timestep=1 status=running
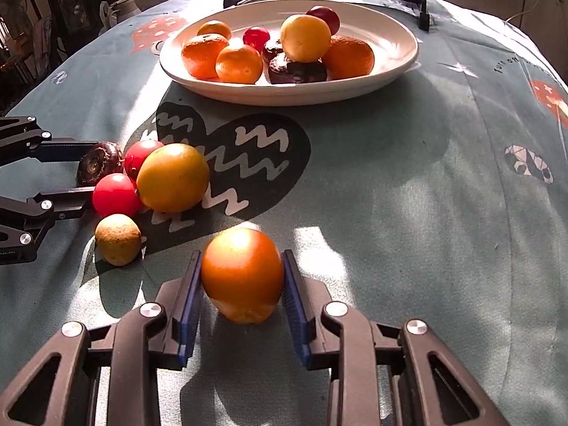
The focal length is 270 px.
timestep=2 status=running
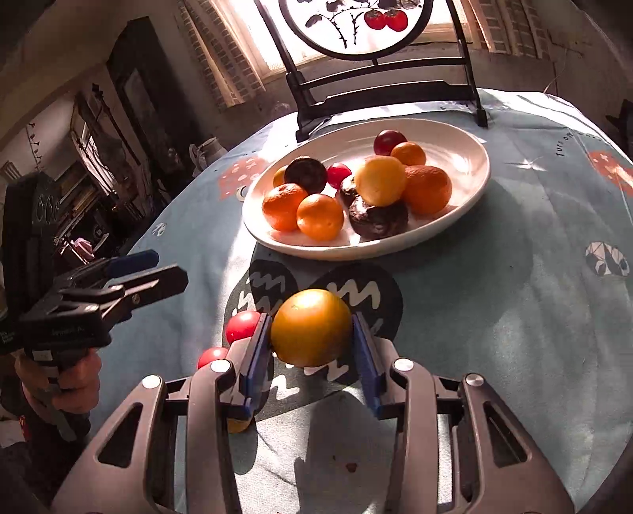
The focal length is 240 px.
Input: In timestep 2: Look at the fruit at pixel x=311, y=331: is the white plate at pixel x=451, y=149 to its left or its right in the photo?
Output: right
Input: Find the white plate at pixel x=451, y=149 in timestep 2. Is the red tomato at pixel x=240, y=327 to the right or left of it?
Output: left
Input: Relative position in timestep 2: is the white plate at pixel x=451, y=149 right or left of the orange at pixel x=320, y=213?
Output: right
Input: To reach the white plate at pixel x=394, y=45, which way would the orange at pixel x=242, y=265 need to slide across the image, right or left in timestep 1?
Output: right
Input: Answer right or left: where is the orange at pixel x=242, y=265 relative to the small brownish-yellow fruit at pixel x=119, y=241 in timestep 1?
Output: right
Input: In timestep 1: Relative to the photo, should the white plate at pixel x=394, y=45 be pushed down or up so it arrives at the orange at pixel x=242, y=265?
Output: down
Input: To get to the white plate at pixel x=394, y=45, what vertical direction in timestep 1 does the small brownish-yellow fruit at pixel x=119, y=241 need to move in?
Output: up
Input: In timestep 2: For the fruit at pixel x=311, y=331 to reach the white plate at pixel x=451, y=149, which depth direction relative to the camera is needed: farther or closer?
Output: farther
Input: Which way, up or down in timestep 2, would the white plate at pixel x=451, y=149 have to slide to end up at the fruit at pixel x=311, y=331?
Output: down
